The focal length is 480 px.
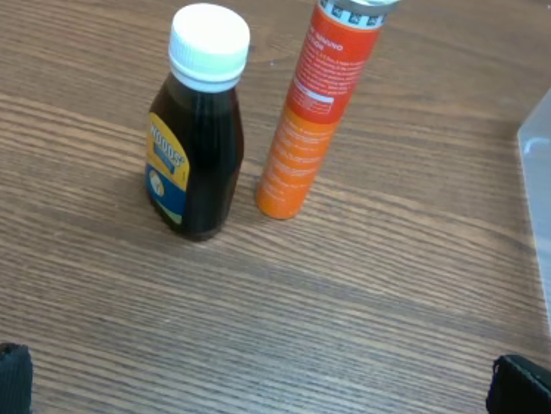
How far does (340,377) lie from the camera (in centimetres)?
22.3

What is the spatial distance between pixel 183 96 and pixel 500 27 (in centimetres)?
42.4

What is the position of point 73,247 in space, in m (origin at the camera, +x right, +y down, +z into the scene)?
(-0.099, 0.020, 0.232)

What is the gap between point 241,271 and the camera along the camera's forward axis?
24.6cm

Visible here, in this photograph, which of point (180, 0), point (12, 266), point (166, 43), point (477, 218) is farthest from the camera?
point (180, 0)

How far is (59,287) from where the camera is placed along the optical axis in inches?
8.58

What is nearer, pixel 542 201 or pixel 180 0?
pixel 542 201

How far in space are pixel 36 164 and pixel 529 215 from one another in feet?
1.009

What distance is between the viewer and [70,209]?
0.802 ft

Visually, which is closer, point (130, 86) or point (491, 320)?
point (491, 320)

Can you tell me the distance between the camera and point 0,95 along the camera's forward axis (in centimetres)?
28.1

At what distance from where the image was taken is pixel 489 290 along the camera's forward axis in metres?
0.276

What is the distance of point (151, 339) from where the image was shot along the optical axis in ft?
0.701

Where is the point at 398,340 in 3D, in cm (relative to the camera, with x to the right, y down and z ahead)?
(6.1, 6.7, 24.3)

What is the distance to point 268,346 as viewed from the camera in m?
0.224

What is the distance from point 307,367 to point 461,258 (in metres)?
0.122

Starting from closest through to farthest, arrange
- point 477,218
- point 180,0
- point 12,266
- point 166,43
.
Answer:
point 12,266, point 477,218, point 166,43, point 180,0

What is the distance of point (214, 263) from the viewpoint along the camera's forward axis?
0.245m

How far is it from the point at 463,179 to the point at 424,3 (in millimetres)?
242

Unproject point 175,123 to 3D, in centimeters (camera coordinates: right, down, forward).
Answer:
(-4.2, -3.5, 19.8)

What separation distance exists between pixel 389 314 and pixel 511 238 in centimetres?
11.1

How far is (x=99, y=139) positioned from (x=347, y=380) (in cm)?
19.0

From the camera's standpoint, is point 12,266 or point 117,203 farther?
point 117,203
